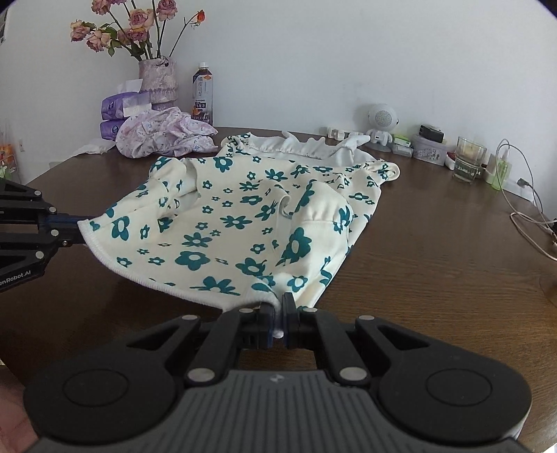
Input: What's the front-to-back distance from the garment at (243,215) to the tumbler at (468,163), relative to the camera?
Output: Around 22.9 centimeters deeper.
Input: What's the front-to-back distance from the point at (305,144) to the point at (182,80), relative to the camera?
Output: Around 13.8 centimeters deeper.
Input: What's the front-to-back distance from the worktop at (435,264) to the point at (337,87), relative to the camera?
Output: Around 39.4 centimeters deeper.
Input: If you measured straight from the point at (125,239) to the worktop at (435,264) with a ruler, what would you get?
Output: Just about 31.6 centimeters.
Input: How far is the garment at (243,215) from the tumbler at (468,163)?
Output: Looks like 58.5 centimeters.
Input: From where this photo was taken, how far away is the point at (406,62)?
Output: I'd say 56.1 centimeters.
